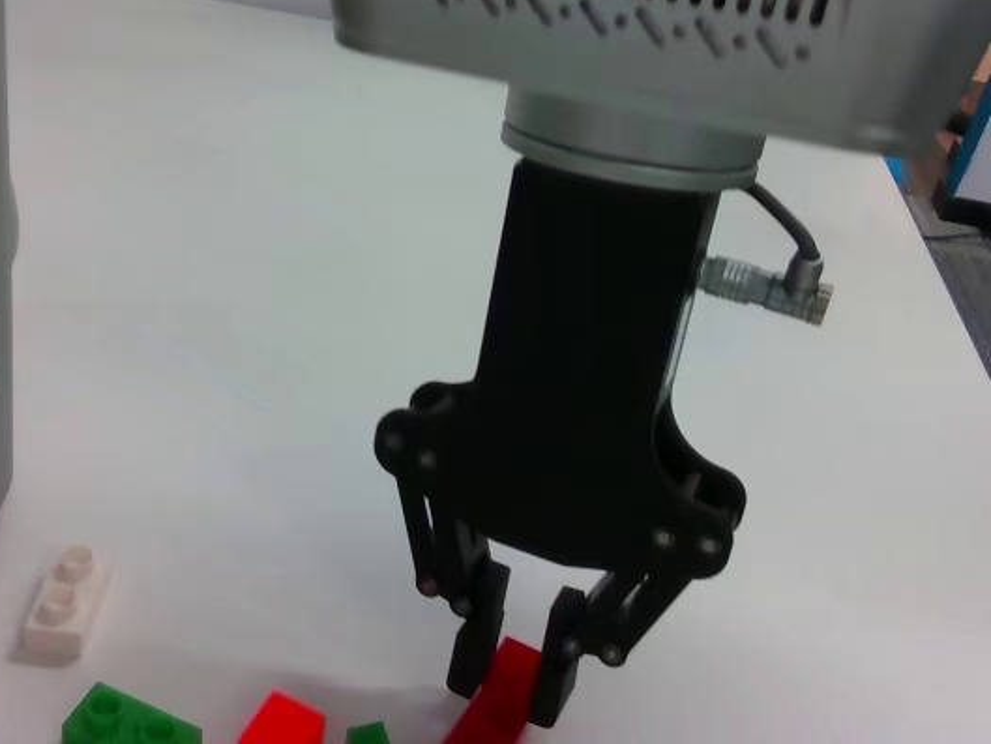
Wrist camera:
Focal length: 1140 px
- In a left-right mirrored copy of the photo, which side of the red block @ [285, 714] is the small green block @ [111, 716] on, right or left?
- right
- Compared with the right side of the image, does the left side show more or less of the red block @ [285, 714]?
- more
